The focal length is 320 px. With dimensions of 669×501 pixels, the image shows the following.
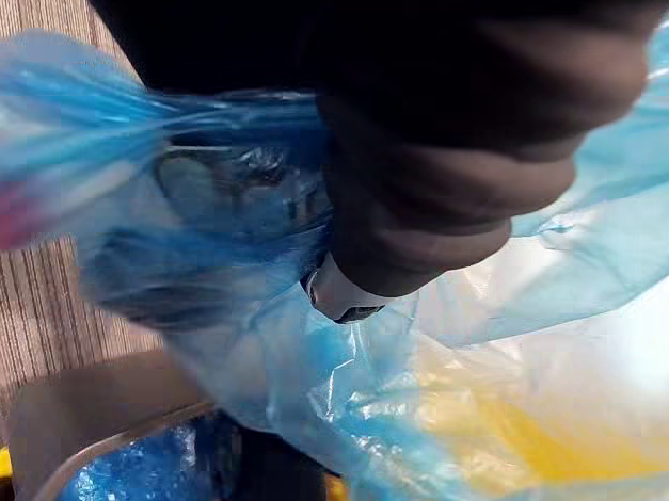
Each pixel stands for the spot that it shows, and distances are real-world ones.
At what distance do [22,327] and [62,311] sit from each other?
0.137 feet

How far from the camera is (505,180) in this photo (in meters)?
0.063

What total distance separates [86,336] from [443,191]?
545 mm

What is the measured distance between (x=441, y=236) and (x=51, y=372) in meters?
0.545

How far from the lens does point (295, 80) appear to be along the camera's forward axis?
7.6 cm

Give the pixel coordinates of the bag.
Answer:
(312,367)

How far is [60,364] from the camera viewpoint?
0.430 meters

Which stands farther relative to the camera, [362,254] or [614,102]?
[362,254]

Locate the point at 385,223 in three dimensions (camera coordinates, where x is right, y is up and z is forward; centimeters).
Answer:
(1.3, 0.7, 8.0)

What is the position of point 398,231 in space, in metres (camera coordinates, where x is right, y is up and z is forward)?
(0.016, 0.005, 0.080)

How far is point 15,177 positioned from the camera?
0.132 metres

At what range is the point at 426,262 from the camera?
0.083 metres

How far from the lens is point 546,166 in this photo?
0.209 ft

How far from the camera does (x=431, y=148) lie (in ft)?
0.203

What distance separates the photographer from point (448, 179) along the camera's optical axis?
6.3 centimetres

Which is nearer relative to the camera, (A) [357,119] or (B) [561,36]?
(B) [561,36]

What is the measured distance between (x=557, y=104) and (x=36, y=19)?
661mm
